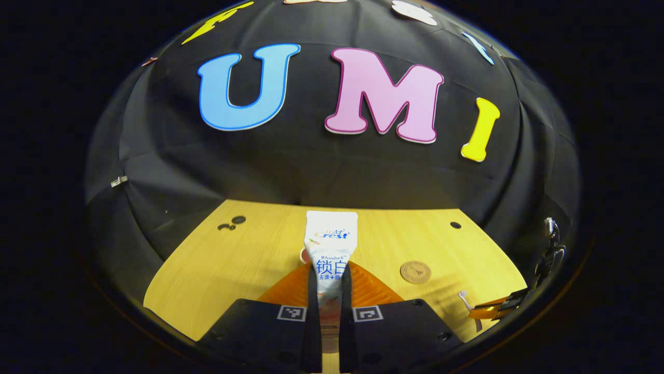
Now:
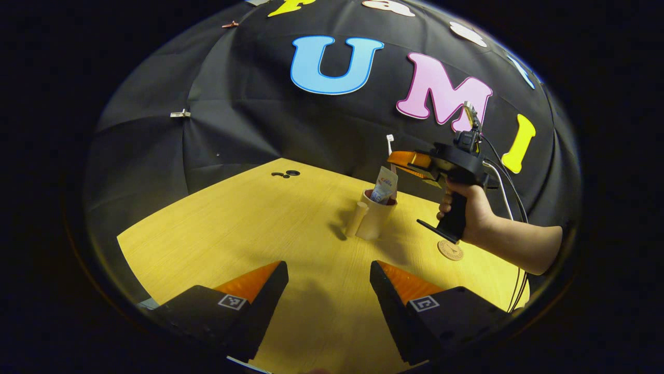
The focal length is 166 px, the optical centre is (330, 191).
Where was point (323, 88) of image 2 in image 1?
[237, 121]
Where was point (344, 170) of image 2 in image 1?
[291, 200]
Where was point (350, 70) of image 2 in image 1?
[263, 92]
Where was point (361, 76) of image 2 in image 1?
[276, 96]
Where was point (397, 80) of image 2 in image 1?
[322, 90]
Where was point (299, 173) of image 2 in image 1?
[244, 219]
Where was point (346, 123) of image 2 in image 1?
[274, 155]
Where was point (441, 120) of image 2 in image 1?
[382, 128]
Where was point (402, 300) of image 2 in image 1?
on the gripper
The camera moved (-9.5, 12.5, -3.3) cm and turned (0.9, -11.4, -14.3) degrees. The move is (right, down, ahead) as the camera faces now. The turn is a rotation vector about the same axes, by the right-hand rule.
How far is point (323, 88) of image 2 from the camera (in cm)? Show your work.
In image 1: (237, 121)
Lens distortion: too large to triangulate
Estimated depth ≈ 45.9 cm
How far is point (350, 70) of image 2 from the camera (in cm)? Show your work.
In image 1: (263, 92)
Lens distortion: too large to triangulate
Estimated depth ≈ 40.2 cm
